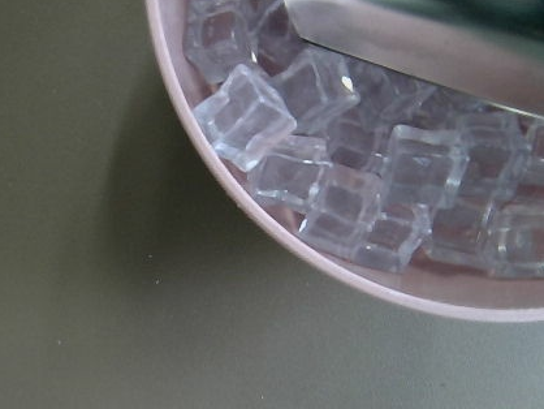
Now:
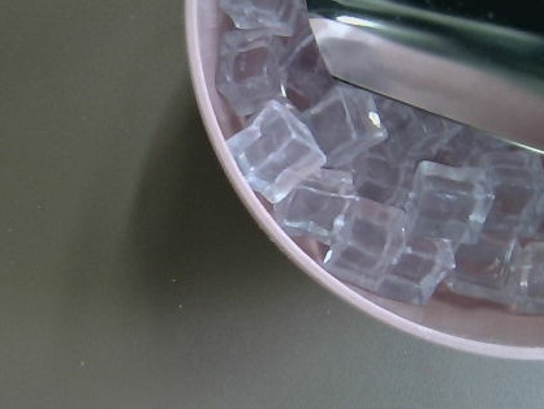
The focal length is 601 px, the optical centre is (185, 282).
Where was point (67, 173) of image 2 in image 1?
[38, 149]
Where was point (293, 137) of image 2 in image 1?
[261, 101]
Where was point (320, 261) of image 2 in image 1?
[295, 230]
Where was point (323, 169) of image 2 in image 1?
[296, 136]
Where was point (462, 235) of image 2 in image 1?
[438, 199]
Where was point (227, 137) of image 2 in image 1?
[194, 104]
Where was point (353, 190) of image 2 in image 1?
[326, 157]
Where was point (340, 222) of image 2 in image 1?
[314, 189]
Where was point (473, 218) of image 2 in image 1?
[449, 182]
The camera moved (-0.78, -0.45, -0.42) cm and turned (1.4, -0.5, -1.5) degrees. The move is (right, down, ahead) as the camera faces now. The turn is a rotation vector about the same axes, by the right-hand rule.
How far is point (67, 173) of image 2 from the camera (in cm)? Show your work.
Match in image 1: (38, 149)
Lens distortion: small
Without the rotation = (38, 149) rotated by (-1.4, 0.5, 1.5) degrees = (48, 161)
Disparity in x = 48 - 67 = -19 px
Pixels from centre = 48 - 185 = -137 px
Depth = (focal length * move right - pixels from centre * move ahead) / disparity = (601 * (-0.78) - (-137) * (-0.42)) / (-19) = (-468.78 - 57.54) / (-19) = -526.32 / (-19) = 27.7 cm
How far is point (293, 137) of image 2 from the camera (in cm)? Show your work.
Match in image 1: (261, 101)
Lens distortion: small
Without the rotation = (261, 101) rotated by (-1.4, 0.5, 1.5) degrees = (270, 119)
Disparity in x = 270 - 293 = -23 px
Pixels from centre = 270 - 185 = 85 px
Depth = (focal length * move right - pixels from centre * move ahead) / disparity = (601 * (-0.78) - 85 * (-0.42)) / (-23) = (-468.78 - (-35.7)) / (-23) = -433.08 / (-23) = 18.8 cm
